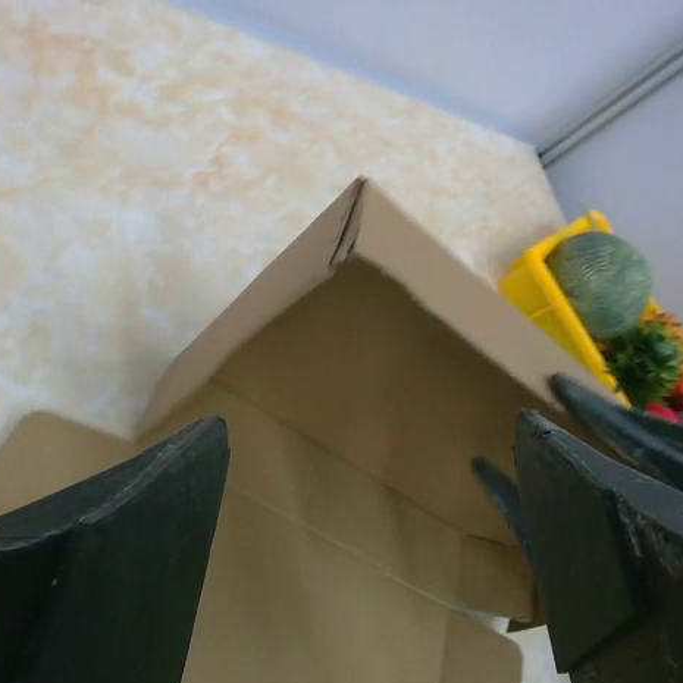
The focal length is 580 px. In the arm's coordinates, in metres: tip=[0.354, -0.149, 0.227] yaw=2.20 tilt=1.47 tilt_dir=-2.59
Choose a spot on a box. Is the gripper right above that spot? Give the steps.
Box: pixel (367, 367)
Where the gripper would land: (115, 565)
Error right in the image ≈ 0.084 m
Error up in the image ≈ 0.101 m
Image right, in the arm's axes = (cos(yaw), sin(yaw)) = (cos(2.20), sin(2.20)) = (-0.589, 0.808)
Image up, in the arm's axes = (-sin(yaw), cos(yaw)) = (-0.808, -0.589)
Move = error right × image right + error up × image up = 0.084 × (-0.589, 0.808) + 0.101 × (-0.808, -0.589) = (-0.131, 0.008) m
New position = tip + move = (0.354, -0.149) + (-0.131, 0.008) = (0.223, -0.141) m
Length of the move = √((-0.131)² + 0.008²) = 0.131 m
Lined up (within 0.02 m)? 0.131 ≥ 0.02, so no
